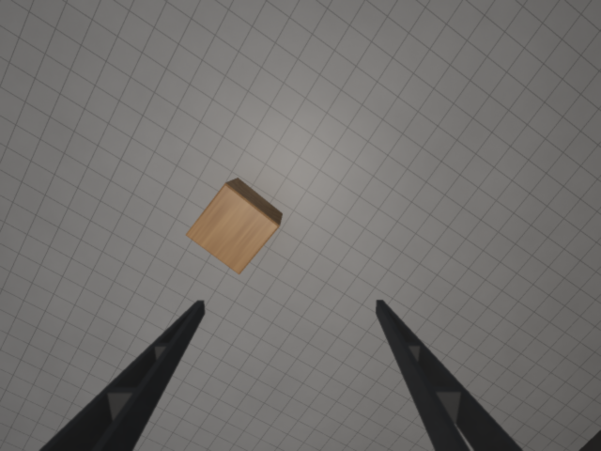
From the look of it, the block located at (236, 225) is 20 cm from the camera.
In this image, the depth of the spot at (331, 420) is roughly 30 cm.
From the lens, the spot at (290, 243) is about 25 cm away.
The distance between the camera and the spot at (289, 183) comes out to 24 cm.
